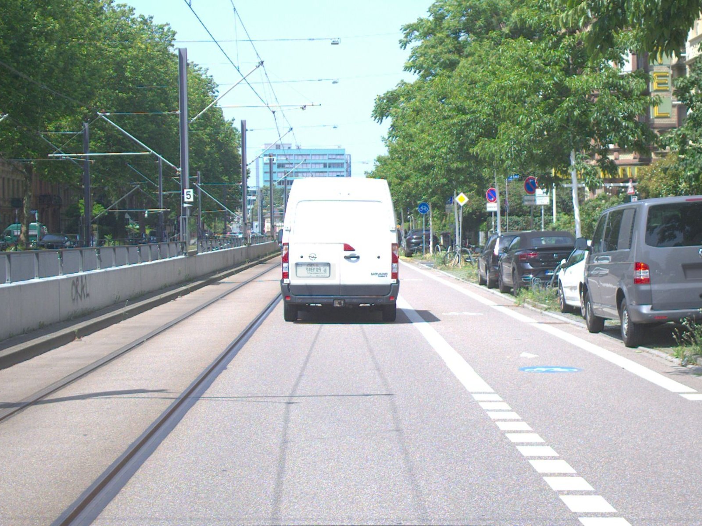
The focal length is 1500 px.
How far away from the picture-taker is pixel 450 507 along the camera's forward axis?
868 centimetres

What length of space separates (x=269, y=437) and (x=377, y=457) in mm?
1354

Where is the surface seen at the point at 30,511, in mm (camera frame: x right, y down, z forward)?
(-1809, 1392, 8491)

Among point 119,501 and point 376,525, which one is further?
point 119,501

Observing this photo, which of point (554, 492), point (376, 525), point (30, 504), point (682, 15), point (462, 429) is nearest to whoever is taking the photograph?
point (376, 525)

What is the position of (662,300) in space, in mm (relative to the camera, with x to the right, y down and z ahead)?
(4036, 489, 19438)

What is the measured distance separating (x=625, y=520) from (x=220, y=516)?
7.42ft

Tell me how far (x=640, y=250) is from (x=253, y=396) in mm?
7464

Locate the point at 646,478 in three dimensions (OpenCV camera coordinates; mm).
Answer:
(1934, 1402, 9836)

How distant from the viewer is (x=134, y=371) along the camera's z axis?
1739cm

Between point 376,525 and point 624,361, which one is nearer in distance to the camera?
point 376,525

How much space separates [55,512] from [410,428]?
434 cm

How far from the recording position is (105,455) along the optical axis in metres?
10.7

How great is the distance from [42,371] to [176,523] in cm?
961

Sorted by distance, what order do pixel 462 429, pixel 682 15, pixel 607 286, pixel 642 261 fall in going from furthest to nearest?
pixel 607 286 > pixel 642 261 > pixel 682 15 > pixel 462 429

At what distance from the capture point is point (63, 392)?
1525 centimetres

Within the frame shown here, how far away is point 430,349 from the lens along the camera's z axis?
20367mm

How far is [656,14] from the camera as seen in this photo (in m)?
14.4

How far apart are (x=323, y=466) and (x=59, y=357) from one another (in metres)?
10.2

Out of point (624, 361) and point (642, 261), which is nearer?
point (624, 361)

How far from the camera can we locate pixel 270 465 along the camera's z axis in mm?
10223

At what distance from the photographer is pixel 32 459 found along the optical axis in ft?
34.6

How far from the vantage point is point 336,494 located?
913 cm
